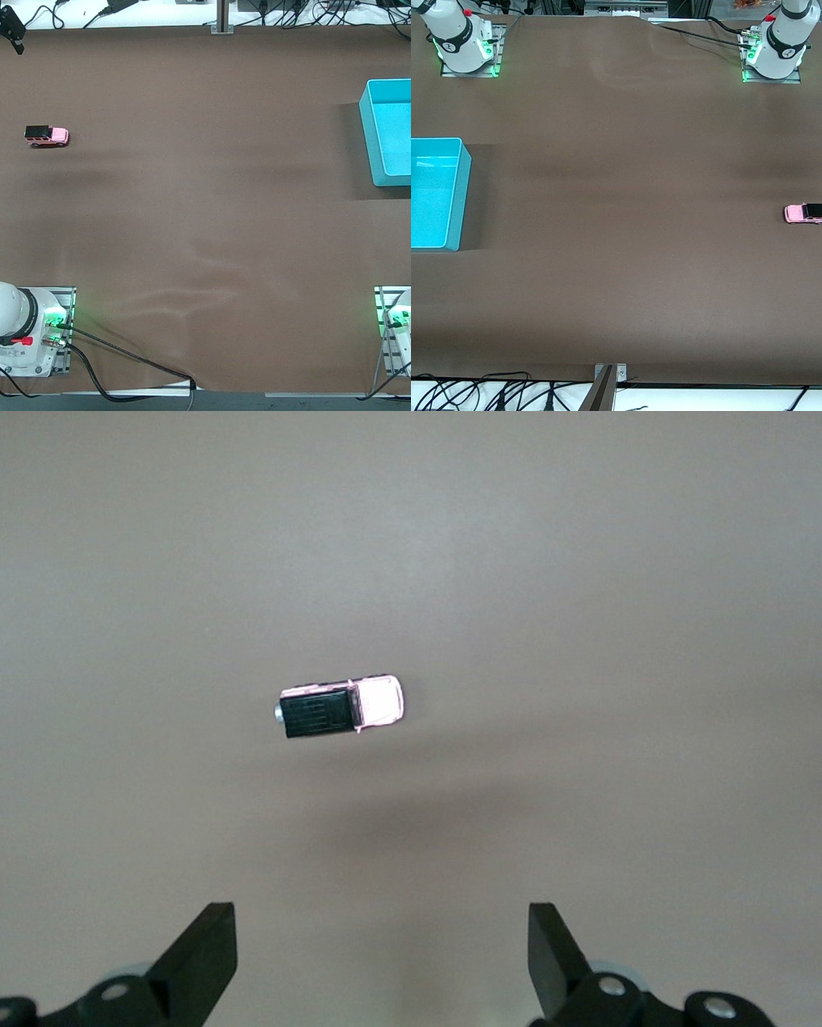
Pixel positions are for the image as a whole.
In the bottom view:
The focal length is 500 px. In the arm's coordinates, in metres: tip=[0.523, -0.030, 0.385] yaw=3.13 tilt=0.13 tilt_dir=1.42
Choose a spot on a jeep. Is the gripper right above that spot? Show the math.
Jeep: at (341, 704)
Where the gripper would land: (411, 704)
Offset right in the picture: about -0.070 m
Offset up in the picture: about 0.009 m
Picture right, in the arm's axes = (cos(yaw), sin(yaw)) = (cos(3.13), sin(3.13)) = (-1.000, 0.012)
Picture up, in the arm's axes = (-sin(yaw), cos(yaw)) = (-0.012, -1.000)
Move = offset right * picture right + offset up * picture up = -0.070 * (-1.000, 0.012) + 0.009 * (-0.012, -1.000) = (0.070, -0.010) m
Goal = tip + move = (0.523, -0.030) + (0.070, -0.010) = (0.593, -0.040) m
Distance to move = sqrt(0.070^2 + (-0.010)^2) = 0.071 m
Lined up (within 0.02 m)? 0.071 >= 0.02, so no
